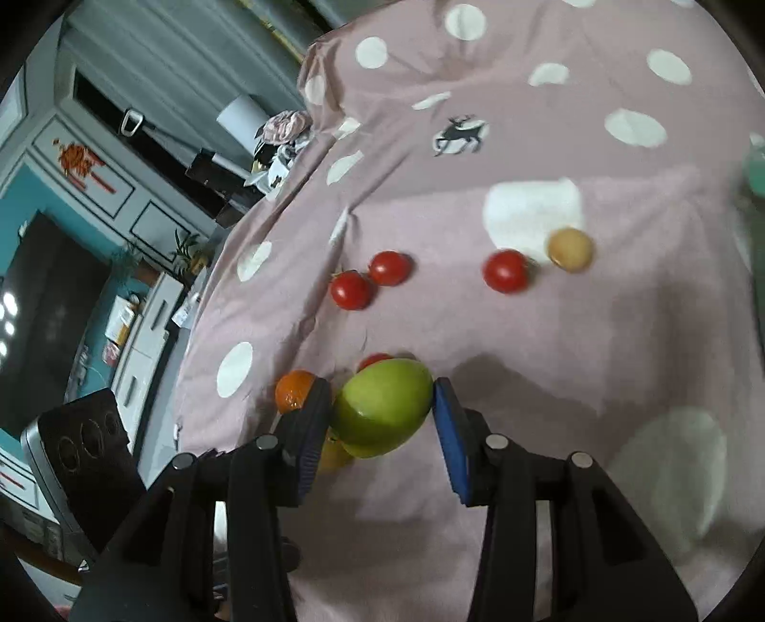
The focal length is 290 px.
Pushing the oval green fruit at pixel (383, 405) to the darker red tomato at pixel (388, 266) moves it, in depth from the camera, farther
In camera directions, the orange at pixel (293, 387) must be moved to the darker red tomato at pixel (388, 266) by 6cm to the right, 8cm up and 6cm forward.
Vertical direction of the oval green fruit at pixel (383, 405) from the darker red tomato at pixel (388, 266) in the frame: down
